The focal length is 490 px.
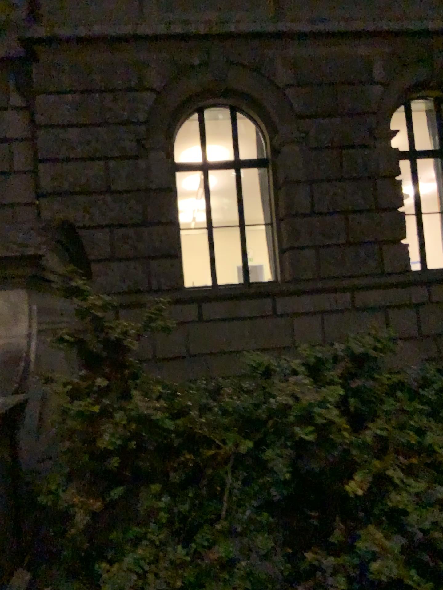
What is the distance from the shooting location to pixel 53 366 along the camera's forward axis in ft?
12.8

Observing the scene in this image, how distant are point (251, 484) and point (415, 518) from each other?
78 centimetres

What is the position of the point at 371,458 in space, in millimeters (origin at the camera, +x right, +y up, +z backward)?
(439, -495, -1436)

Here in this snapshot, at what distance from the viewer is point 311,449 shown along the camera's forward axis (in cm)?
135

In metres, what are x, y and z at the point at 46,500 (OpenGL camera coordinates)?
(-0.72, -0.87, -2.04)

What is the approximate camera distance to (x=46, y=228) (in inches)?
137

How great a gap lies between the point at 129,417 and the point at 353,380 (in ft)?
2.59

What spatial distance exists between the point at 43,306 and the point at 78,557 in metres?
1.88

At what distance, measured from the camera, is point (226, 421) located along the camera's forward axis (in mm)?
1916

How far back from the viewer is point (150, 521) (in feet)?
6.12

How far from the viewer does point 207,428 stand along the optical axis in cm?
191

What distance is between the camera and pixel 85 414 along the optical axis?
5.70ft

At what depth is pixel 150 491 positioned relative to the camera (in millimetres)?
1846

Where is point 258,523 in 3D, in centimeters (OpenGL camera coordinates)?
(13, -80, -169)

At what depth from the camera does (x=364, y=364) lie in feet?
5.08
